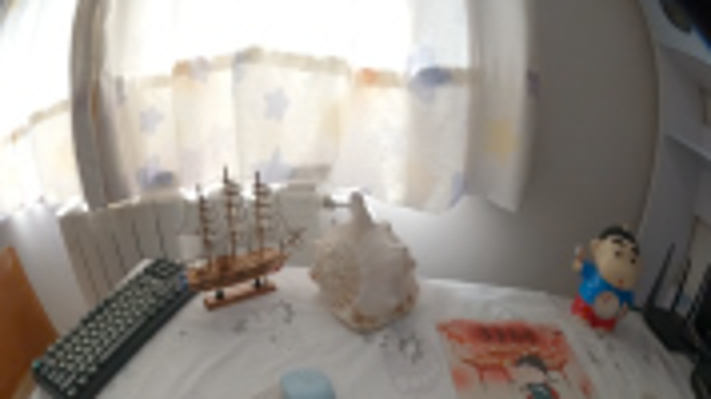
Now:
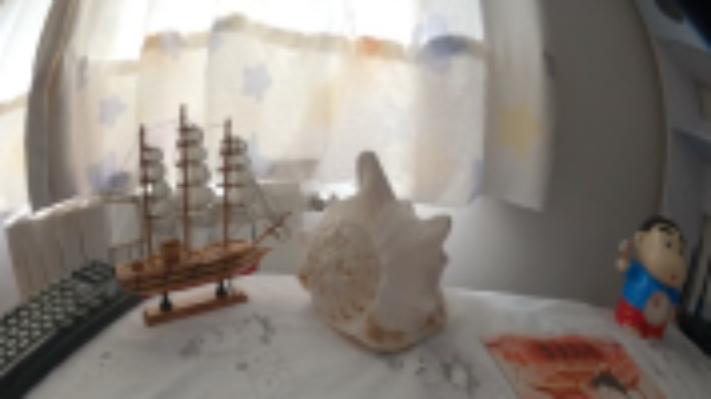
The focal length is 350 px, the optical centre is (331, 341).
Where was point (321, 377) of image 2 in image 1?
[321, 346]
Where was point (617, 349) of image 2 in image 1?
[556, 336]
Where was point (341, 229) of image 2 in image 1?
[337, 248]
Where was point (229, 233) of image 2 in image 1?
[263, 247]
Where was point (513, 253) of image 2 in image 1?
[494, 242]
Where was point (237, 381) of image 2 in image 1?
[270, 347]
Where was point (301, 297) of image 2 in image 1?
[312, 288]
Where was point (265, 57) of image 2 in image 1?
[283, 82]
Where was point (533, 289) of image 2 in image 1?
[512, 272]
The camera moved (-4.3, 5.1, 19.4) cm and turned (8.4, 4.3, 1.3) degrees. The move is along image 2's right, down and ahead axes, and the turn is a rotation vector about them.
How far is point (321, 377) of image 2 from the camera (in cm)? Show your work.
Match in image 1: (321, 346)
Lens distortion: small
With the camera's turn undone = (321, 346) rotated by (-8.4, -4.3, -1.3) degrees = (295, 399)
Shift in x = 295 - 321 = -26 px
Pixels from centre = 295 - 331 = -36 px
Depth = (focal length · move right - pixels from centre · move ahead) / shift = (350 · (-4.3) - (-36) · 19.4) / (-26) = (-1505 - (-698.4)) / (-26) = -806.6 / (-26) = 31.0 cm
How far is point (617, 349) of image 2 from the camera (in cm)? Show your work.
Match in image 1: (556, 336)
Lens distortion: too large to triangulate
Estimated depth ≈ 38.2 cm
